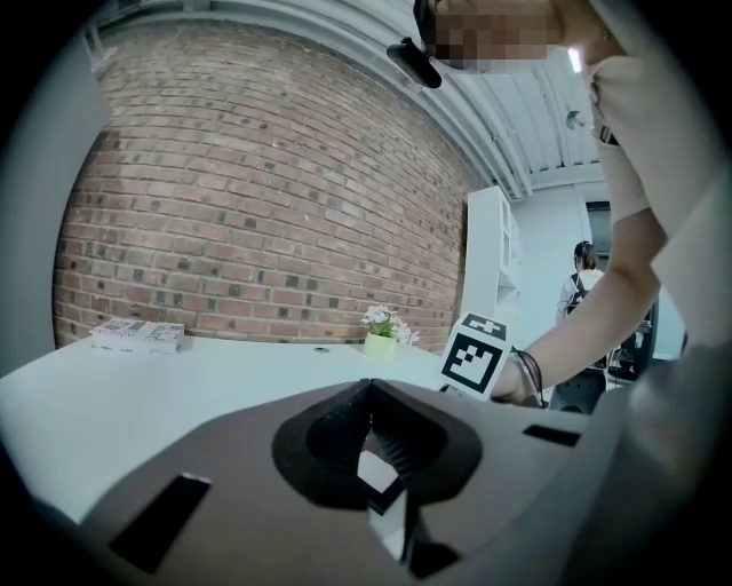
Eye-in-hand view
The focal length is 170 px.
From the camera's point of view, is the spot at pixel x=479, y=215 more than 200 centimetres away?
No.

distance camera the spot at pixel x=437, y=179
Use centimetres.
106 centimetres.

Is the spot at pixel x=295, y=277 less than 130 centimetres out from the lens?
Yes.

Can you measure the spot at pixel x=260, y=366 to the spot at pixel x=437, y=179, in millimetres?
1445 millimetres.

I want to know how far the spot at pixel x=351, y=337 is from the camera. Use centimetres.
76 centimetres.

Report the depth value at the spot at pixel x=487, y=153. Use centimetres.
127 centimetres.

